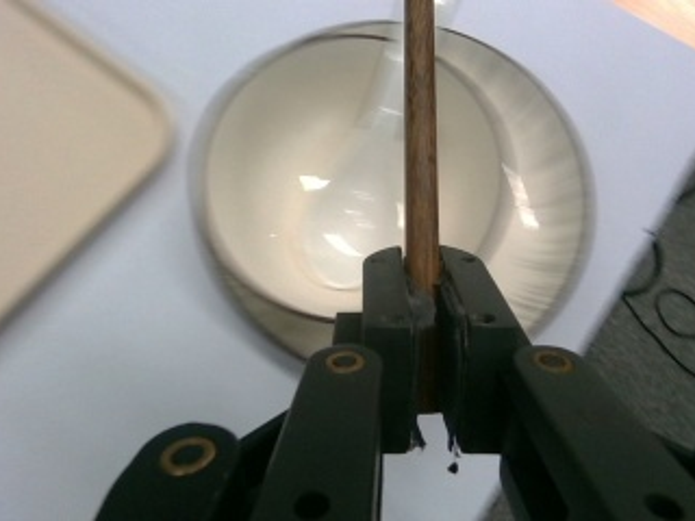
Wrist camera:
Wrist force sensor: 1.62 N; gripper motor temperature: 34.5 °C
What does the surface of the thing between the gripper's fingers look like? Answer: It is brown with a streaky, wood-like grain.
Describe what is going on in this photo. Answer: A dark gripper holds a thin brown stick over a white surface. Below it is pale round dishware with a see-through spoon in it, and a beige tray-like object sits to the left. Dark cables lie on a grey floor at the right.
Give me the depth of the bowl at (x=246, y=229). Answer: Its depth is about 0.184 metres.
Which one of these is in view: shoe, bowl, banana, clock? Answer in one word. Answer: Bowl
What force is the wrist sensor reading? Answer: The wrist force sensor reads 1.62 N.
